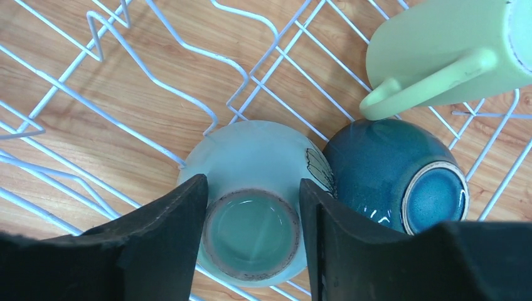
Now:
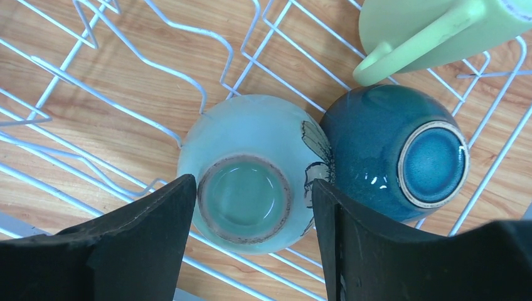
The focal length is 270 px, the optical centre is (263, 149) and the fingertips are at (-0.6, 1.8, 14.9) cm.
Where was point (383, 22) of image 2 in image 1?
[393, 60]
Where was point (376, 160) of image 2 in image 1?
[380, 196]
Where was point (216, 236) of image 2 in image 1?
[222, 272]
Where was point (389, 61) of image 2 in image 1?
[399, 99]
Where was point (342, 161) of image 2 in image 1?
[345, 193]
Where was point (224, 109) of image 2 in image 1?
[229, 134]
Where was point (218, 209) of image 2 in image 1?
[224, 245]
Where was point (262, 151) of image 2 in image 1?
[269, 183]
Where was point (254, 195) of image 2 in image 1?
[262, 231]
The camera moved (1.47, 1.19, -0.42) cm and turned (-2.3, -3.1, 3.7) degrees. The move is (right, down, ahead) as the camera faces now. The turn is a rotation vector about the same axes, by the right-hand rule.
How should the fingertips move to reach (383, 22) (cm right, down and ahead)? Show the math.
Match in image 1: (393, 60)
Lens distortion: small
With the camera's turn undone = (393, 60) rotated by (2.3, 3.1, -3.7) degrees = (407, 36)
Disparity in x = 407 − 383 = 24 px
Pixels from centre = 407 − 263 = 144 px
Depth = (focal length × move right − pixels from centre × move ahead) ÷ disparity = (270 × 1.47 − 144 × (-0.42)) ÷ 24 = (396.9 − (-60.48)) ÷ 24 = 457.38 ÷ 24 = 19.1 cm
Right of the camera = (x − centre x) × depth ÷ focal length = (383 − 263) × 19.1 ÷ 270 = 8.5 cm
Down from the camera = (y − centre y) × depth ÷ focal length = (22 − 149) × 19.1 ÷ 270 = -9.0 cm
From the fingertips = (right, down, depth) − fingertips = (8.5, -9.0, 19.1) − (-0.6, 1.8, 14.9) = (9.1, -10.8, 4.2) cm
Would closing now pinch that exact spot? no
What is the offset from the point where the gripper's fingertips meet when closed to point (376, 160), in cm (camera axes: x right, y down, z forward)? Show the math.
Match in image 1: (380, 196)
Lens distortion: small
With the camera's turn undone = (380, 196) rotated by (2.3, 3.1, -3.7) degrees = (400, 178)
Disparity in x = 400 − 376 = 24 px
Pixels from centre = 400 − 263 = 137 px
Depth = (focal length × move right − pixels from centre × move ahead) ÷ disparity = (270 × 1.47 − 137 × (-0.42)) ÷ 24 = (396.9 − (-57.54)) ÷ 24 = 454.44 ÷ 24 = 18.9 cm
Right of the camera = (x − centre x) × depth ÷ focal length = (376 − 263) × 18.9 ÷ 270 = 7.9 cm
Down from the camera = (y − centre y) × depth ÷ focal length = (160 − 149) × 18.9 ÷ 270 = 0.8 cm
From the fingertips = (right, down, depth) − fingertips = (7.9, 0.8, 18.9) − (-0.6, 1.8, 14.9) = (8.5, -1.0, 4.0) cm
Would closing now pinch that exact spot? no
